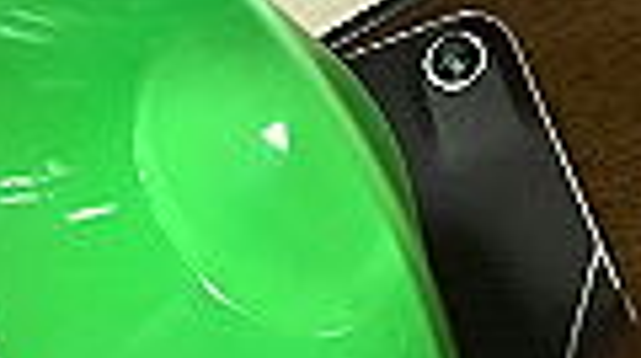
> Given the spot at column 408, row 34 and the spot at column 376, row 275, return the one farther from the camera.
the spot at column 408, row 34
> the spot at column 542, row 98 further than 19 centimetres from cam
Reply YES or NO.
YES
> How far is the spot at column 467, row 162 from me, looking through this camera?
42.8 centimetres
> Guess how far the spot at column 323, row 88 is from the lens.
9.6 centimetres
> Let me know the depth of the spot at column 77, row 13.
15.8 centimetres
